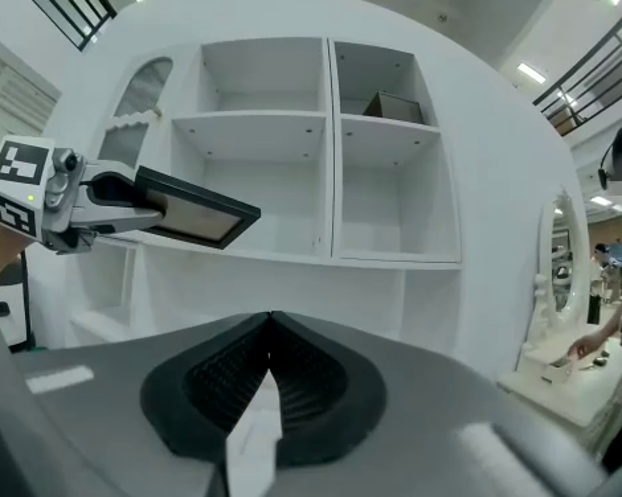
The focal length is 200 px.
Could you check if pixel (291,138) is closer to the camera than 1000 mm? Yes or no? Yes.
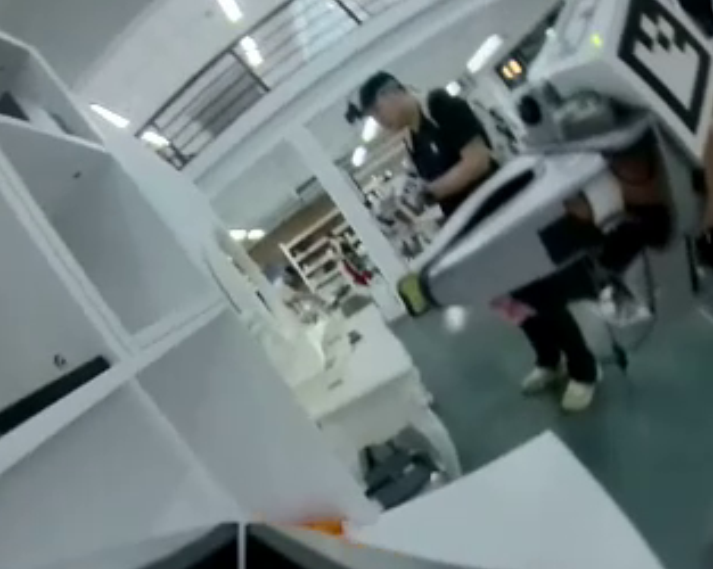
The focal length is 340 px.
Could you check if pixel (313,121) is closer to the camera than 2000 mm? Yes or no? No.
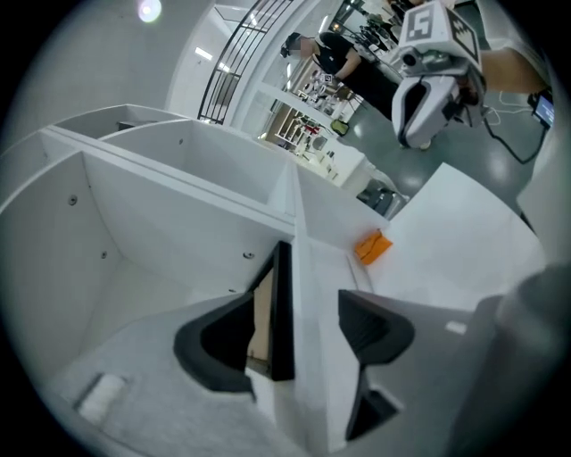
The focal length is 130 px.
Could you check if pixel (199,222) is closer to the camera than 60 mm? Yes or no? No.
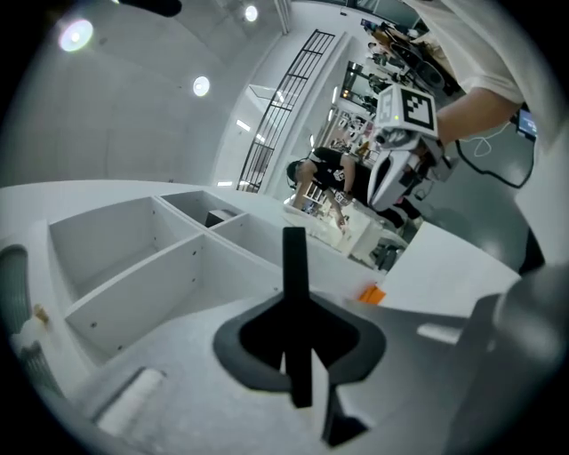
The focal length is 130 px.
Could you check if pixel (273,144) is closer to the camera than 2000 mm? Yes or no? No.
